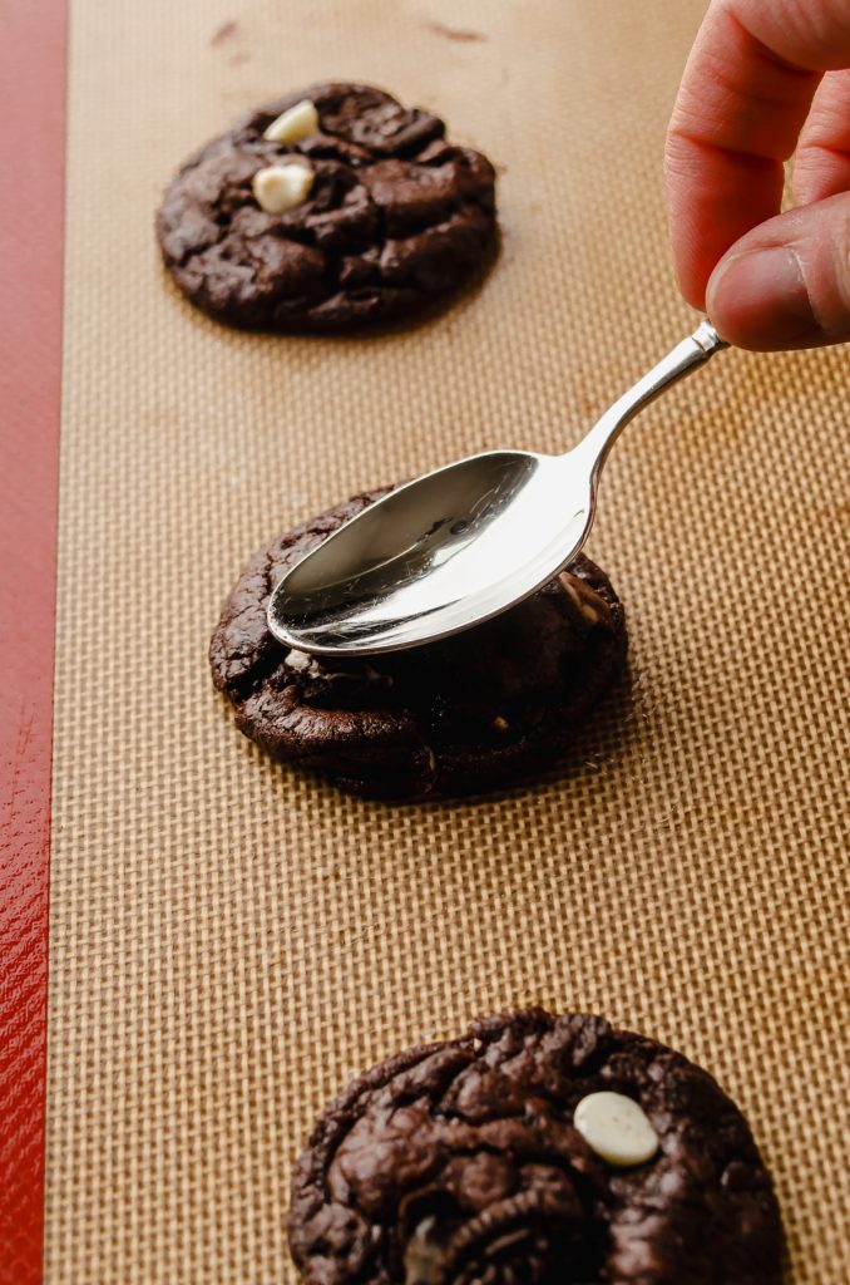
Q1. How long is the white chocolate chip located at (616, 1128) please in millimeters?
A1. 14 mm

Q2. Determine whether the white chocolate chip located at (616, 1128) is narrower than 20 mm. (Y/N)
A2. Y

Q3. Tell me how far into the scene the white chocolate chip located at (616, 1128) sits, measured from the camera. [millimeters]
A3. 282 mm

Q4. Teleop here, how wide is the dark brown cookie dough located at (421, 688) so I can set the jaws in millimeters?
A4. 67 mm

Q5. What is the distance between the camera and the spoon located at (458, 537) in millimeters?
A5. 320 mm

